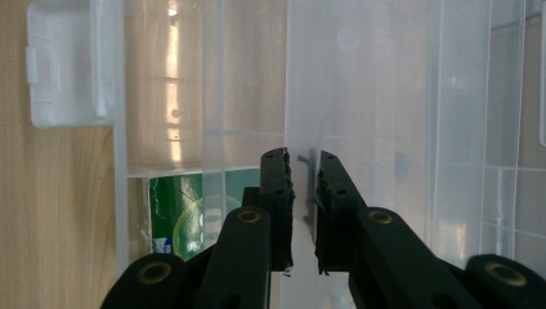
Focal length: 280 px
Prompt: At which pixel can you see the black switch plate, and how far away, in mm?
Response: not visible

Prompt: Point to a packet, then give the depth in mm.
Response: <180, 213>, 170mm

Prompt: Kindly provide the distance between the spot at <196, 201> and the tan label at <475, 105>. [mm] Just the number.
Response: not in the image

